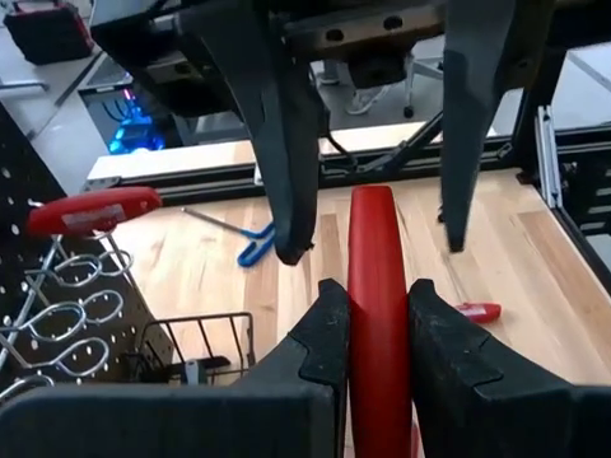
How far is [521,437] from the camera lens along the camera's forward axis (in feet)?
0.14

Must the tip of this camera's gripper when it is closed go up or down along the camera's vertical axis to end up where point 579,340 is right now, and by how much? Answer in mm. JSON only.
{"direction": "down", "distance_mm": 105}

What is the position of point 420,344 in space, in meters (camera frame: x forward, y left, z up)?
(0.079, -0.023, -0.023)

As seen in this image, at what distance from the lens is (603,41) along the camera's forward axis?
0.13 metres

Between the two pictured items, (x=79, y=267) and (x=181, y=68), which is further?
(x=79, y=267)

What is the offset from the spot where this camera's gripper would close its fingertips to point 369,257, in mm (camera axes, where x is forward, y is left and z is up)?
(-9, 5, 13)

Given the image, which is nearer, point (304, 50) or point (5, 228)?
point (304, 50)

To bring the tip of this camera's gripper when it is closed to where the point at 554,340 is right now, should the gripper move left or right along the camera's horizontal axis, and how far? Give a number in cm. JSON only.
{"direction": "right", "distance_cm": 25.9}

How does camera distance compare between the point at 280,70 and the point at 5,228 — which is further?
the point at 5,228

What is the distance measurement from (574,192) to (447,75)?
0.73m

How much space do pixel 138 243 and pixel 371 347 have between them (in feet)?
2.05

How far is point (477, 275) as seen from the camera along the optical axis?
516mm

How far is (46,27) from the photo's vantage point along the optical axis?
3241mm

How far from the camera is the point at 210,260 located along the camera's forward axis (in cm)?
60.4

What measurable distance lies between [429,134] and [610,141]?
32.6cm

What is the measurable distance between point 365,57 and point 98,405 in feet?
0.48

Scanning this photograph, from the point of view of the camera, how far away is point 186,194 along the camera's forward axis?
704 mm

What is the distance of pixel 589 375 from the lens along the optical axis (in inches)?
15.80

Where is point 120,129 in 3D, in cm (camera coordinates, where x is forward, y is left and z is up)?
(194.6, 83.2, 45.2)

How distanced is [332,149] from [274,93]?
2.060 ft

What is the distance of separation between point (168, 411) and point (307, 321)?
0.05m

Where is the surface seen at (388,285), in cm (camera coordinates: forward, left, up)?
(9.4, -1.9, -1.3)

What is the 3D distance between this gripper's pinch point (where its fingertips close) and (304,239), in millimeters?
31

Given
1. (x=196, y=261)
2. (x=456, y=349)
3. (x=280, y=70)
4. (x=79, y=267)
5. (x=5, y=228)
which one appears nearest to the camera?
(x=456, y=349)

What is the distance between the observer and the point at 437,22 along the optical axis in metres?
0.13

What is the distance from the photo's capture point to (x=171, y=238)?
2.127ft

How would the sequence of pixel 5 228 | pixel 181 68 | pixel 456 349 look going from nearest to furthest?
pixel 456 349
pixel 181 68
pixel 5 228
